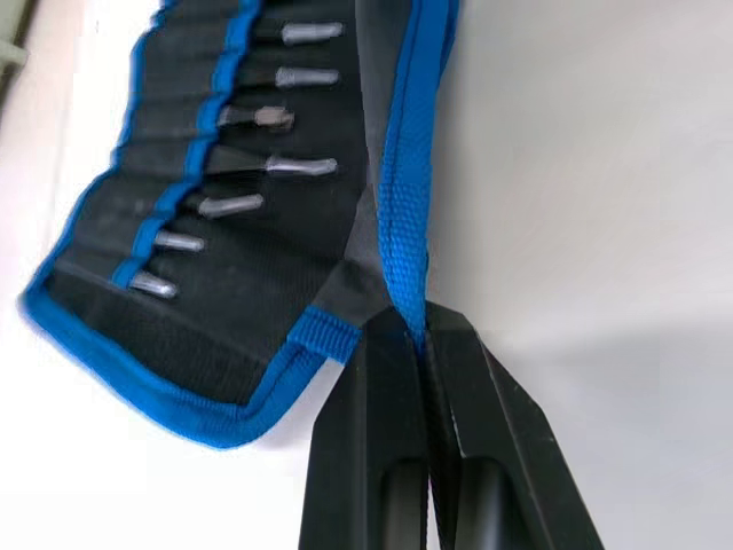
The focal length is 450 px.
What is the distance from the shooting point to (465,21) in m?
0.129

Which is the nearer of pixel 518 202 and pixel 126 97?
pixel 518 202

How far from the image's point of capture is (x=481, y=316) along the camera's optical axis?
109 mm

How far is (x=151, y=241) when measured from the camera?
0.546 ft

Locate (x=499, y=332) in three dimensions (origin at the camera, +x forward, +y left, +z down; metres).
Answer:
(0.106, -0.031, 0.014)

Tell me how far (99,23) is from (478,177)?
0.321 m

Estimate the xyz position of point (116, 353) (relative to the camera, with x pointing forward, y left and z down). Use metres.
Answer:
(0.153, 0.086, 0.027)

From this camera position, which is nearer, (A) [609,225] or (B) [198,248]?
(A) [609,225]

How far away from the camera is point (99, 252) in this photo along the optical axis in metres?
0.181

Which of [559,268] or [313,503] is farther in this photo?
[559,268]

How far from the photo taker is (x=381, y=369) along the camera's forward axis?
7.0 centimetres

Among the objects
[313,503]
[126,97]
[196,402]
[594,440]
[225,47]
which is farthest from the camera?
[126,97]

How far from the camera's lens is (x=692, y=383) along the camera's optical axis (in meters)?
0.084

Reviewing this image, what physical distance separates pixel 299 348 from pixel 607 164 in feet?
0.290

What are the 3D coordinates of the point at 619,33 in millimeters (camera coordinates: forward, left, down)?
(106, -60, -57)

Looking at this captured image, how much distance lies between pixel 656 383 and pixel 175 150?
0.578ft

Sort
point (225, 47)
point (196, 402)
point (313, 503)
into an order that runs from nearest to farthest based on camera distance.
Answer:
point (313, 503) → point (196, 402) → point (225, 47)

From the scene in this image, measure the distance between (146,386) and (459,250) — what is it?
0.343 feet

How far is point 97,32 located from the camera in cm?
30.5

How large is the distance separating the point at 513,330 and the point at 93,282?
0.158 meters

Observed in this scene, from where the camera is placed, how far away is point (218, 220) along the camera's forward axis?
15.4cm

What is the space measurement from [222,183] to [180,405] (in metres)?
0.076

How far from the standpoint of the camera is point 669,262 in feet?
0.299
